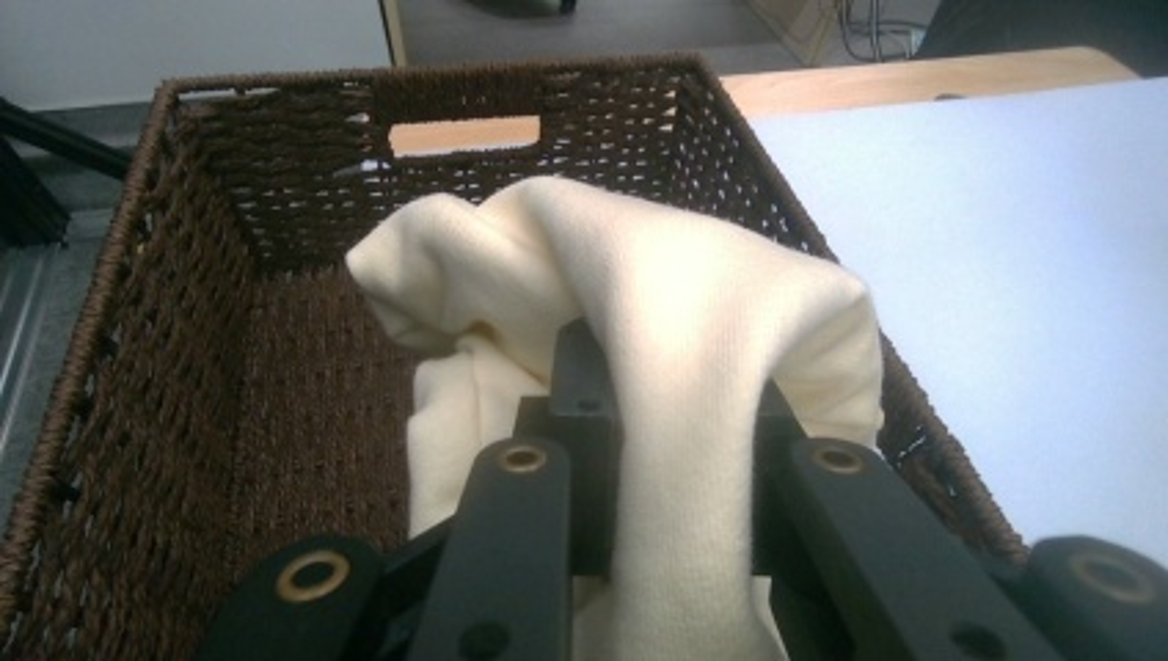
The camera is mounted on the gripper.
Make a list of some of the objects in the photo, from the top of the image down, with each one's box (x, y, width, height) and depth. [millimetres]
1. brown wicker basket: [0, 55, 1025, 603], 278 mm
2. white paper sheet: [752, 80, 416, 485], 417 mm

